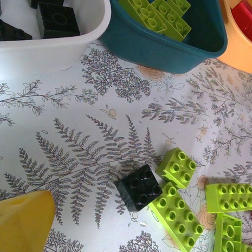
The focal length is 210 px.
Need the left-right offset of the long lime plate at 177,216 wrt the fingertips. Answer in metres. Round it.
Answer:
right: 0.02 meters
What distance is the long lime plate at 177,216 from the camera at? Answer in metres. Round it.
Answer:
0.21 meters
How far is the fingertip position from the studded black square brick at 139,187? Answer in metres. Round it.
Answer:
0.10 meters
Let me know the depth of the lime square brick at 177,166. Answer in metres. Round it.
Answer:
0.22 meters
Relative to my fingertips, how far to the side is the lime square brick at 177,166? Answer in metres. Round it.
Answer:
right: 0.02 meters
